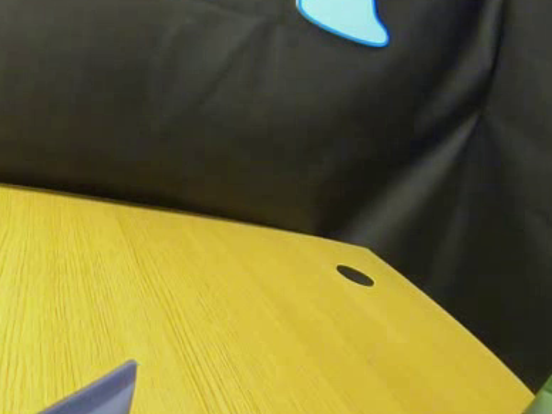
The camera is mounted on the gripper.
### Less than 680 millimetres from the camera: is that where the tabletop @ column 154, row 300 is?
yes

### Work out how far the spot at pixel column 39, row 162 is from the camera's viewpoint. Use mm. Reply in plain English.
The camera is separated from the spot at pixel column 39, row 162 by 485 millimetres.

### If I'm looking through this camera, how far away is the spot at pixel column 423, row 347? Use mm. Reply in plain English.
From where the picture was taken, the spot at pixel column 423, row 347 is about 485 millimetres away.

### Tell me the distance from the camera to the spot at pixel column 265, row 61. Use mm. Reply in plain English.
The distance from the camera to the spot at pixel column 265, row 61 is 566 millimetres.

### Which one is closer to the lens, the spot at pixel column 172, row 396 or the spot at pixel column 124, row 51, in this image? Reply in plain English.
Between the spot at pixel column 124, row 51 and the spot at pixel column 172, row 396, the nearer to the camera turns out to be the spot at pixel column 172, row 396.

